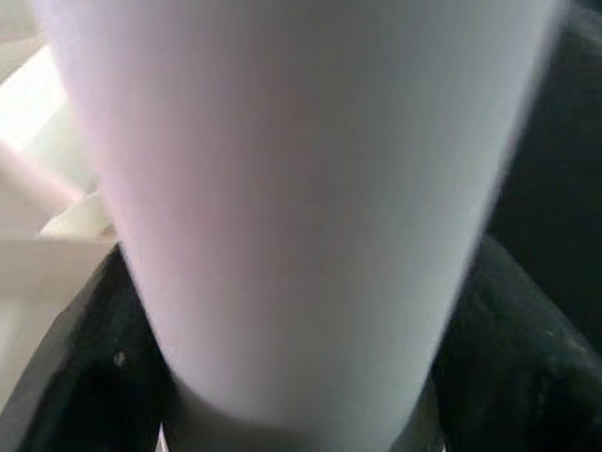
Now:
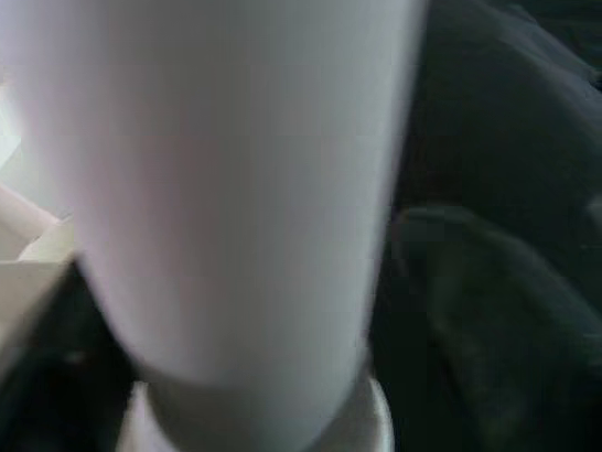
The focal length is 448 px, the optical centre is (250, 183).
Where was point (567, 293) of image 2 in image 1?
on the gripper
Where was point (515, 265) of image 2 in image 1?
on the gripper
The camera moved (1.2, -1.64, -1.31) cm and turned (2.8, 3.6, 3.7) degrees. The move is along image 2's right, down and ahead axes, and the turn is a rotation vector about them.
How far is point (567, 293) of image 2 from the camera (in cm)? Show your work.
Match in image 1: it moves with the camera, so can't triangulate
Estimated depth ~ 6.6 cm
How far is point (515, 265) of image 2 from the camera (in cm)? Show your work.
Match in image 1: it moves with the camera, so can't triangulate
Estimated depth ~ 6.8 cm
